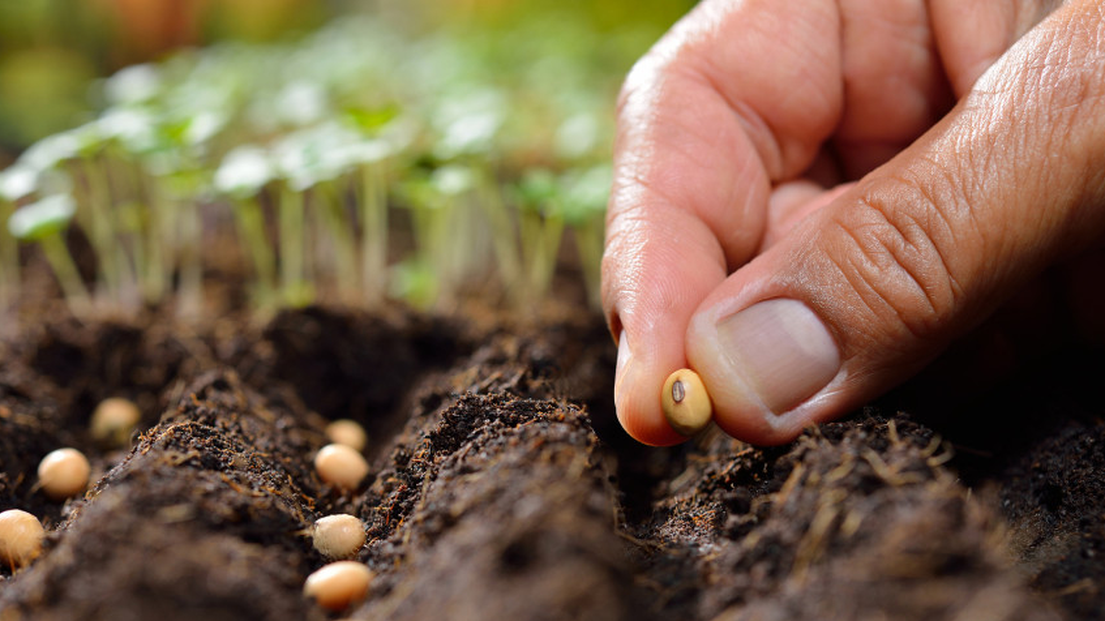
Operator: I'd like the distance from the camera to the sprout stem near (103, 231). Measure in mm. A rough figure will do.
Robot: 273 mm
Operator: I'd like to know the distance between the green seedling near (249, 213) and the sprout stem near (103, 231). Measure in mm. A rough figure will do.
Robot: 49 mm
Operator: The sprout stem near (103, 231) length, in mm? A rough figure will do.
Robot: 35 mm
